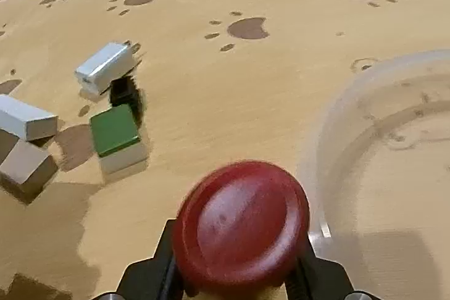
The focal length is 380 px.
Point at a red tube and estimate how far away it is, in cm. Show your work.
Pixel: (242, 221)
Edge pixels: (173, 229), (308, 229)
Apparent span = 308 - 173 = 135 px
Actual span ≈ 3.7 cm
Depth = focal length · actual span / apparent span = 380 · 3.7 / 135 = 10.4 cm
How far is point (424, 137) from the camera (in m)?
0.218
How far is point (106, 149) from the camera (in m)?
0.218
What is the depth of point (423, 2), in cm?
35.0
